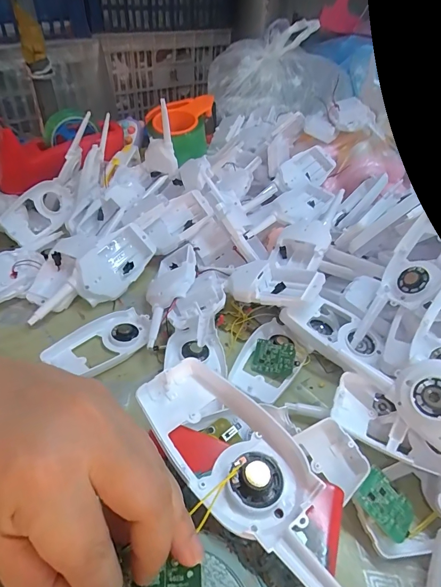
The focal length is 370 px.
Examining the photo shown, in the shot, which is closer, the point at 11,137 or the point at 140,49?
the point at 11,137

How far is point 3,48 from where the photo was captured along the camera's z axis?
0.86 meters

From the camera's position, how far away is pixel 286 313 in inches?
15.06

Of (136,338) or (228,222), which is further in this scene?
(228,222)

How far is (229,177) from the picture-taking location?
568 mm

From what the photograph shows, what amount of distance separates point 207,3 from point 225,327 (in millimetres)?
1305

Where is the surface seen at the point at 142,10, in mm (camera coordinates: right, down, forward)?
(-238, -862, 1113)

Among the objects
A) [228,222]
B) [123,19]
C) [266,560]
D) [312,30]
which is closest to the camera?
[266,560]

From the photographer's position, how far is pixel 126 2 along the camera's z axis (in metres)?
1.07

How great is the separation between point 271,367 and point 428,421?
5.70 inches

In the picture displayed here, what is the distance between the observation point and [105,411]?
142 millimetres

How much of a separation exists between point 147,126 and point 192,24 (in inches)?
33.44

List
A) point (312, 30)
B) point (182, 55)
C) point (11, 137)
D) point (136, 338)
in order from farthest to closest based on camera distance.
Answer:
1. point (182, 55)
2. point (312, 30)
3. point (11, 137)
4. point (136, 338)

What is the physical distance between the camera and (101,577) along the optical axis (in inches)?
5.19

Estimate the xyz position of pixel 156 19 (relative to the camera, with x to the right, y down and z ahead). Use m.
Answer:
(-0.200, -0.862, 1.147)

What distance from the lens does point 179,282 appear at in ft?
1.34

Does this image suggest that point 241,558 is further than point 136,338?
No

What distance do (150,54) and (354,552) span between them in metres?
1.38

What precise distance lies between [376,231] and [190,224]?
0.754 ft

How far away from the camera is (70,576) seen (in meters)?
0.13

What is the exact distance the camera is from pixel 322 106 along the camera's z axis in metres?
0.72

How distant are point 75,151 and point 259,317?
0.37 metres

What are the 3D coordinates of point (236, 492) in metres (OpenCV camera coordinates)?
(0.008, 0.103, 0.189)
